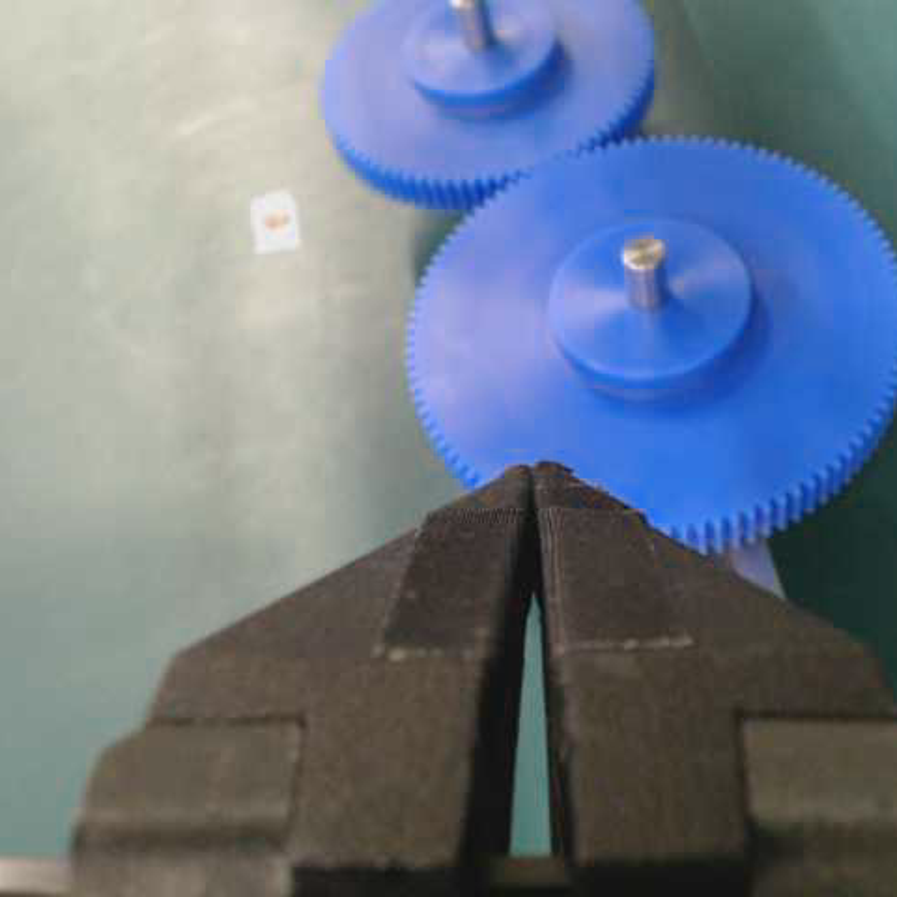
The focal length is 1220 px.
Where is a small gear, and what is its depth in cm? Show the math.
Pixel: (449, 98)
Edge pixels: (322, 104), (647, 104)
Apparent span = 647 - 322 = 325 px
Real span ≈ 11.5 cm
Distance from the camera = focal length * real span / apparent span = 1220 * 11.5 / 325 = 43.2 cm
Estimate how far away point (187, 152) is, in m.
0.514
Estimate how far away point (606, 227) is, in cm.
37.9
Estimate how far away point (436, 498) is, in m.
0.402
